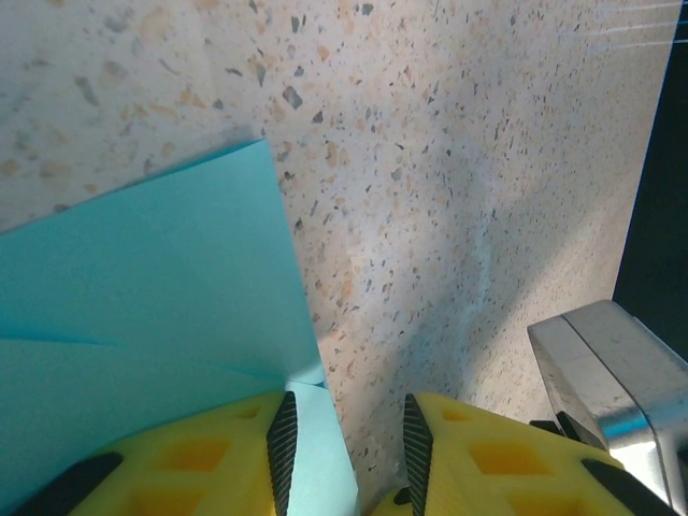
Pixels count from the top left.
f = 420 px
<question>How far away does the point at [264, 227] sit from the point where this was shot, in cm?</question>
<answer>about 8.2 centimeters</answer>
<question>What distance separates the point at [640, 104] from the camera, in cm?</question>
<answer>about 35.6 centimeters</answer>
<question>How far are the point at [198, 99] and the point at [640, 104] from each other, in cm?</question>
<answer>about 41.5 centimeters</answer>
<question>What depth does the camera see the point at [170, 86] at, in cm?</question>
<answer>about 6.2 centimeters</answer>
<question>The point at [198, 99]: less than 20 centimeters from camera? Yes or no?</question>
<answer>yes</answer>
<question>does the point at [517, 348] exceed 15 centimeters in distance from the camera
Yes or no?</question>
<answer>yes</answer>
